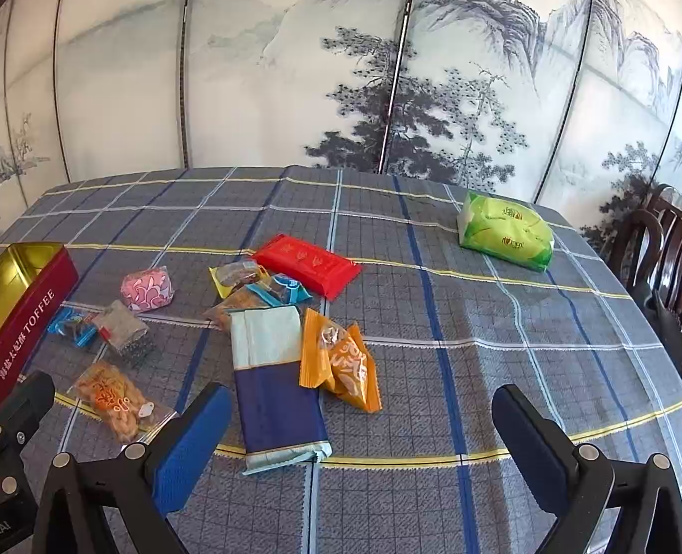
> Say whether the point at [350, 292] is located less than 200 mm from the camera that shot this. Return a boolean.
false
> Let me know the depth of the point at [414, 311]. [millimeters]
~294 mm
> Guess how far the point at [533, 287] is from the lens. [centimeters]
~34.4 cm
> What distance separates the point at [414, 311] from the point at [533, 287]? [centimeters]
~18.5 cm
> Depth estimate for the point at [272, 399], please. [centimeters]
~18.9 cm
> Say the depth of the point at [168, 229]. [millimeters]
~375 mm
